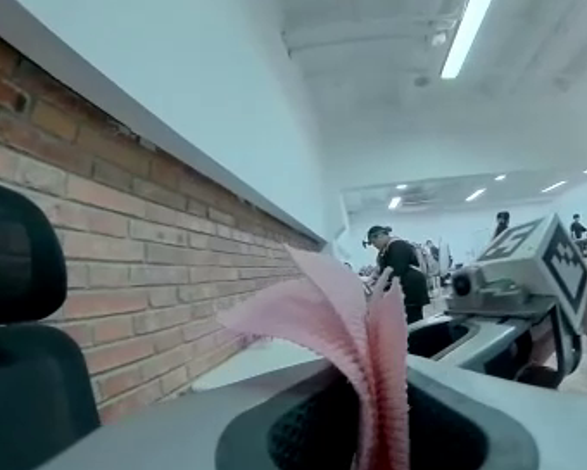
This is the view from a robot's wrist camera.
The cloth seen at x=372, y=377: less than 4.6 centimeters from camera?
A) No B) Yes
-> A)
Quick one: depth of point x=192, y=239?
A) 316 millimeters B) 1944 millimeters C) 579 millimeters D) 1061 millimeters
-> D)
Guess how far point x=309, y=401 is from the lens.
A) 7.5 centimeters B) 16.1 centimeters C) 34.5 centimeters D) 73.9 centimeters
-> A)
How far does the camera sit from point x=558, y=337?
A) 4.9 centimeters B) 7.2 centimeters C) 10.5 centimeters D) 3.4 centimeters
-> C)
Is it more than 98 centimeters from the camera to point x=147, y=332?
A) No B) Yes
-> A)
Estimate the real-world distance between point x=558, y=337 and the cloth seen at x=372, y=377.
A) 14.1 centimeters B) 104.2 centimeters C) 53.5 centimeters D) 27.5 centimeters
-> A)
